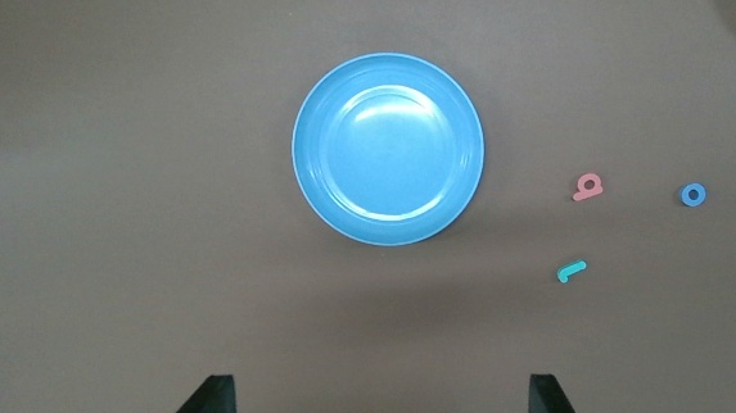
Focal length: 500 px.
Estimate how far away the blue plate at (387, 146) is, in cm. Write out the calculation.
Real span ≈ 19.8 cm
Edge pixels: (320, 81), (456, 217)
Apparent span = √((456 - 320)² + (217 - 81)²) = 192 px
Distance from the camera = focal length × real span / apparent span = 500 × 19.8 / 192 = 51.6 cm
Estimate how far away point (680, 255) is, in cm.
54.1
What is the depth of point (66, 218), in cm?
55.9
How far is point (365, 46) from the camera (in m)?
0.52
